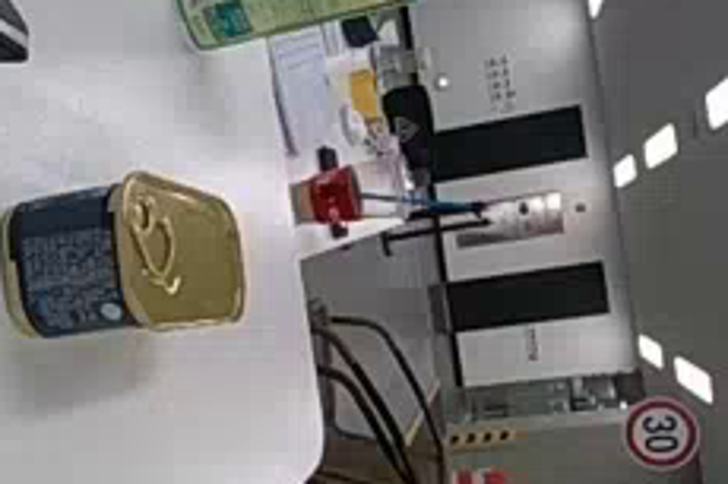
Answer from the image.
open gripper how much for the can near 121,251 in cm?

Approx. 4.6 cm.

Let me know the depth of the can near 121,251. Measure in cm.

Approx. 22.5 cm.

